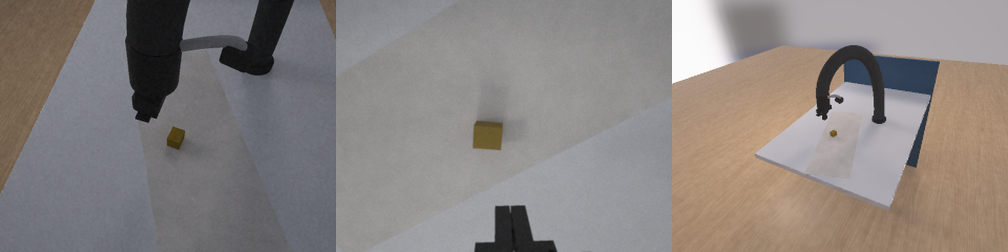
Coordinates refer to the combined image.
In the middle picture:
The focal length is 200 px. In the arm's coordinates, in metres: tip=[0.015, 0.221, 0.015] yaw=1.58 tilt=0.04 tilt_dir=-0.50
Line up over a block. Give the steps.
Block: at (487, 135)
Spot straight below the gripper: (505, 159)
Gap right in the picture ≈ -0.021 m
Gap up in the picture ≈ 0.040 m
Picture right, in the arm's axes = (cos(yaw), sin(yaw)) = (cos(1.58), sin(1.58)) = (-0.009, 1.000)
Picture up, in the arm's axes = (-sin(yaw), cos(yaw)) = (-1.000, -0.009)
Move = gap right × picture right + gap up × picture up = -0.021 × (-0.009, 1.000) + 0.040 × (-1.000, -0.009) = (-0.040, -0.021) m
New position = tip + move = (0.015, 0.221) + (-0.040, -0.021) = (-0.025, 0.200) m
Length of the move = √((-0.040)² + (-0.021)²) = 0.045 m
Lined up to begin with (within 0.02 m)? 0.045 ≥ 0.02, so no
